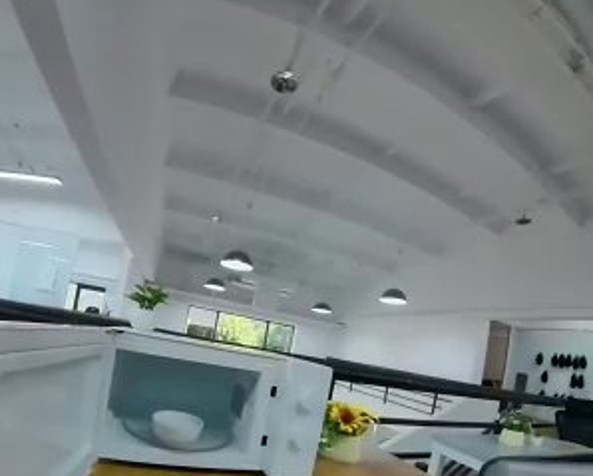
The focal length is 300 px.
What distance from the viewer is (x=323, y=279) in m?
6.64

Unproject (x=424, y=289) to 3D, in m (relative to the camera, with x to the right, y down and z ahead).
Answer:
(2.548, 0.918, 5.793)

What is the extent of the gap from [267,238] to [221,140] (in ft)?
7.56

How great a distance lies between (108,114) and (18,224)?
3695 mm

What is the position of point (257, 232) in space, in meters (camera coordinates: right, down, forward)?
(-0.735, -0.127, 5.857)

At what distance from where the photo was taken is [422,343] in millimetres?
5466

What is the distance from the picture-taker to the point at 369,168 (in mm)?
4285

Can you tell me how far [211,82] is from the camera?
332.0cm

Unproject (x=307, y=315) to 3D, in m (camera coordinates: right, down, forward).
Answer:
(0.256, 1.647, 6.359)

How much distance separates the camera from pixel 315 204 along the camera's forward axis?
4976 mm

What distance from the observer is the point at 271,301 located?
6213 mm

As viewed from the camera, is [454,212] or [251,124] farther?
[454,212]

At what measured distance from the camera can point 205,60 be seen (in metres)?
3.02

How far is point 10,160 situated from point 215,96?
335.8 centimetres

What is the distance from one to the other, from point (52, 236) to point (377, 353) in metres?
6.42

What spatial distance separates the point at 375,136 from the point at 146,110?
2567 millimetres

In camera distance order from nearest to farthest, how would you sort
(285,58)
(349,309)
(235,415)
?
(235,415) → (285,58) → (349,309)

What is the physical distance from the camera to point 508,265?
4.81 m

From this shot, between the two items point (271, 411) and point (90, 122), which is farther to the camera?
point (90, 122)

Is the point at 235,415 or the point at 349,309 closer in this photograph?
the point at 235,415

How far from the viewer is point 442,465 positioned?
1053 mm

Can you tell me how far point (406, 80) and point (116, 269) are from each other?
15.821ft

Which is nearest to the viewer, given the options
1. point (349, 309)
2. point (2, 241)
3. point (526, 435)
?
point (526, 435)
